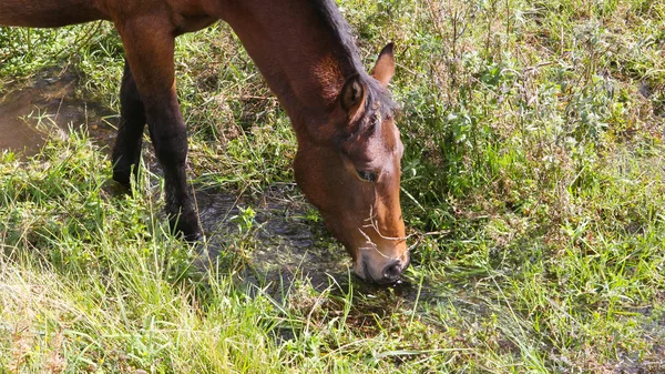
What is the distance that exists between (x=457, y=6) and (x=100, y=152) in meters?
2.61

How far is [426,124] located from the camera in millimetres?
4914

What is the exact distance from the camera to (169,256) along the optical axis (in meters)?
4.20

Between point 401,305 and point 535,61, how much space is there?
2.43m

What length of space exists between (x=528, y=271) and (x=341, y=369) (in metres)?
1.36

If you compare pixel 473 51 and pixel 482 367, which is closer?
pixel 482 367

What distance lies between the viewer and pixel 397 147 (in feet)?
13.0

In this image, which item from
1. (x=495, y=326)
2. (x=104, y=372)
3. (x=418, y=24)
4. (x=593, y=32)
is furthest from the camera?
(x=418, y=24)

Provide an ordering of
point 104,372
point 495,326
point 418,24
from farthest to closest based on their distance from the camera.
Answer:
point 418,24
point 495,326
point 104,372

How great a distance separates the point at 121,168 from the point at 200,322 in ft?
5.88

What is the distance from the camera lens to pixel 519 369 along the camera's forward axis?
3.62 meters

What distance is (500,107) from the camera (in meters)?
5.06

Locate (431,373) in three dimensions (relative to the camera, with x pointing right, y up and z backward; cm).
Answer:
(46, -87, -366)

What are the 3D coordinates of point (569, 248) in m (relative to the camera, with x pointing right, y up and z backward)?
(1.32, -0.34, -4.36)

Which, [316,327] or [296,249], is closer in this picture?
[316,327]

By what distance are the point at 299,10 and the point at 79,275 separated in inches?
68.6

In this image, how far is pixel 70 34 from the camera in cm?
647

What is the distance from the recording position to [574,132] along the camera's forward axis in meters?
4.84

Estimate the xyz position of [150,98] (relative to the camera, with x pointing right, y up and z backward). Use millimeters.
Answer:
(-1009, 491, -4340)

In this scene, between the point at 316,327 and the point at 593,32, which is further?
the point at 593,32

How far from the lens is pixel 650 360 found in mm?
3746

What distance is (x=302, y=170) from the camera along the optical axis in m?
4.11

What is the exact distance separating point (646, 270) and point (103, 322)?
2835 mm
